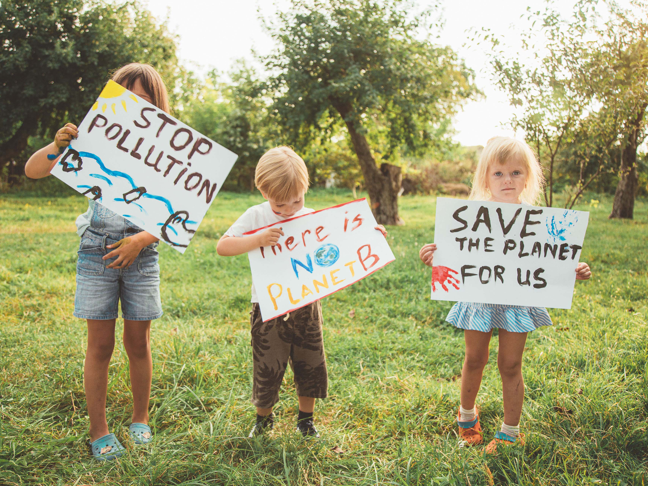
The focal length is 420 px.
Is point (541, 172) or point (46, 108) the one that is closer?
point (541, 172)

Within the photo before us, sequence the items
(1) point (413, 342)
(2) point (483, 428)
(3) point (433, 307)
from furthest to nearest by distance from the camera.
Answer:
(3) point (433, 307)
(1) point (413, 342)
(2) point (483, 428)

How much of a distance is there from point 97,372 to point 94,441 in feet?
1.14

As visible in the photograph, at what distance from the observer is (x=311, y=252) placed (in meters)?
2.12

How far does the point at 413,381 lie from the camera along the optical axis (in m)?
2.86

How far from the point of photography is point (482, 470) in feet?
5.96

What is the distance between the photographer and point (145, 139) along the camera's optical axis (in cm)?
196

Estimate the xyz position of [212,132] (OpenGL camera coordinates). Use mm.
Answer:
(-7011, 6933, -26145)

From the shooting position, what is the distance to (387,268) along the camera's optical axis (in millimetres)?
5533

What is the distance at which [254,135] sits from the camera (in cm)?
1337

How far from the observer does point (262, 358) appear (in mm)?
2113

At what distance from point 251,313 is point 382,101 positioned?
857cm

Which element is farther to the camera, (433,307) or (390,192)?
(390,192)

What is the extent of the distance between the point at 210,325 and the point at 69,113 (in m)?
11.7

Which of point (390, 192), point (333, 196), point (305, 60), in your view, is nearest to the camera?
point (305, 60)

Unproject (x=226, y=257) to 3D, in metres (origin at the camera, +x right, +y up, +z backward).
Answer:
(-1.50, -0.23, -6.39)

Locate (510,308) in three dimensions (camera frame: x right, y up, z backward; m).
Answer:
(0.94, -0.33, -2.15)

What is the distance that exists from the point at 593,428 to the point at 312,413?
139cm

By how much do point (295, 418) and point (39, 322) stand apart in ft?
8.44

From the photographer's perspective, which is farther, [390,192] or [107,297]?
[390,192]

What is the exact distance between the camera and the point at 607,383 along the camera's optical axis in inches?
99.6

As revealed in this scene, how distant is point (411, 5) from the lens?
9.51 metres

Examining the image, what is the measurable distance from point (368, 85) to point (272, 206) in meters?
7.41
